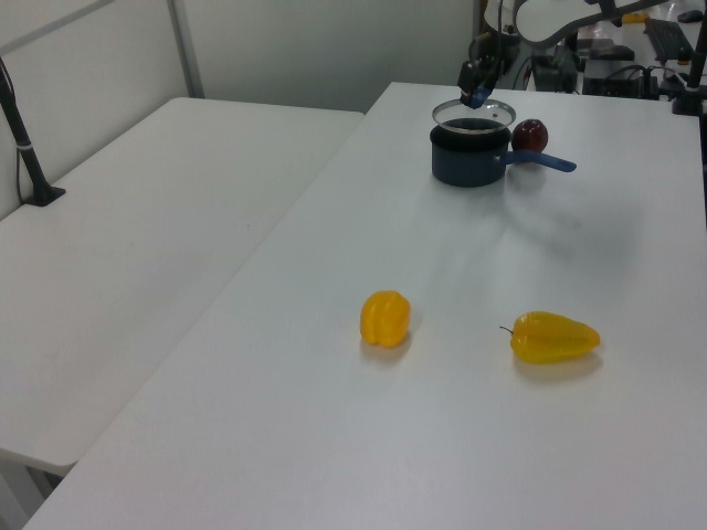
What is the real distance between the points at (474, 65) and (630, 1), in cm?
33.9
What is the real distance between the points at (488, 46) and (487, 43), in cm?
0.6
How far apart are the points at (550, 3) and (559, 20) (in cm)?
2.8
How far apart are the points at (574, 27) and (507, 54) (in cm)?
22.1
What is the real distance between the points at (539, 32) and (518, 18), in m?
0.042
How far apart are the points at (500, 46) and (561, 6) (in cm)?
21.3
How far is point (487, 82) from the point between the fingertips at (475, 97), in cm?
3.9
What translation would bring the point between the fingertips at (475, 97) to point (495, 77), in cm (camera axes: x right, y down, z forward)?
3.5, -3.4, -2.3
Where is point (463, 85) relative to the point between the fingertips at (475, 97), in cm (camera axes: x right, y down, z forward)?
-3.6, -0.6, -7.0
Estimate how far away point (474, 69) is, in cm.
125.2
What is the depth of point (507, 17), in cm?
117.1
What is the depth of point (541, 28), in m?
1.046
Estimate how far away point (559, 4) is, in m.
1.018
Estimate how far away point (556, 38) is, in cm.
105.2
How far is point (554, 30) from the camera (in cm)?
104.2
